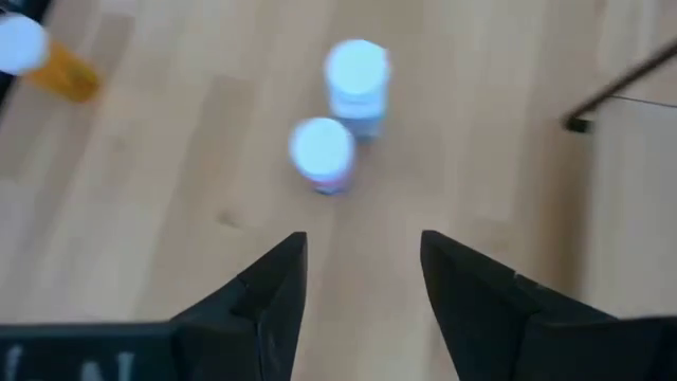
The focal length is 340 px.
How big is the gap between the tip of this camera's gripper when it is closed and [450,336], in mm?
34

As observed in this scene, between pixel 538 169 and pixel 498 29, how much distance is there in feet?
0.440

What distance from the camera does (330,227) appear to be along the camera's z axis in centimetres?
27.6

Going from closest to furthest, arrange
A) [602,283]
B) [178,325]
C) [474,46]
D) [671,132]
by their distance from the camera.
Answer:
1. [178,325]
2. [602,283]
3. [671,132]
4. [474,46]

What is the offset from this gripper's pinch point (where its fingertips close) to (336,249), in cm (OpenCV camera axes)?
(-1.1, 2.8, 16.3)

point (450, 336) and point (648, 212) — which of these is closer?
point (450, 336)

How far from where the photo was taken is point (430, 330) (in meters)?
0.254

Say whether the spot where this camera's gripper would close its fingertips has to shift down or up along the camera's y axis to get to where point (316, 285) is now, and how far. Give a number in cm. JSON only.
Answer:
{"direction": "down", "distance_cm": 5.5}

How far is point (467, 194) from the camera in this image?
276mm

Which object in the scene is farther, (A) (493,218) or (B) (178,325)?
(A) (493,218)

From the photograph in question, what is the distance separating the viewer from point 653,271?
0.691 feet

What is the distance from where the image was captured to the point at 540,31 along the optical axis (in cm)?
30.5

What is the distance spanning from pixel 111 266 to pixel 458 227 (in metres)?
0.282

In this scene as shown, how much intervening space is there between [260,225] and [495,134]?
20.9cm

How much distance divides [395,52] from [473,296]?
277 mm

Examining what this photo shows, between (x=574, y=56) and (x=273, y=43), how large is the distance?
0.269 meters

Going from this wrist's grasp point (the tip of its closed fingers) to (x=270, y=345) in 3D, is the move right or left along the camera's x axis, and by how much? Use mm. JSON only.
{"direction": "left", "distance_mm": 23}

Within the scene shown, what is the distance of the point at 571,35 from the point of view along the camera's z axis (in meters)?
0.303

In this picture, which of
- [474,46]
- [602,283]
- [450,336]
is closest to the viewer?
[450,336]

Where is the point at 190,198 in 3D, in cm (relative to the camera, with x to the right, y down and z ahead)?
(-12.3, 0.7, 28.8)

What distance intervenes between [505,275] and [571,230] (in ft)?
0.789

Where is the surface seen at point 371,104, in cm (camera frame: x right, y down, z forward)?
(2.3, -5.6, 22.4)

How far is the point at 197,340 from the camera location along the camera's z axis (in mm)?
36

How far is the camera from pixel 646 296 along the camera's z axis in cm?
20.7

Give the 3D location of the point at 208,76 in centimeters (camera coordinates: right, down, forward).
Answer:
(-11.7, -10.4, 31.3)

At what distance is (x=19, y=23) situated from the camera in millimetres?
258
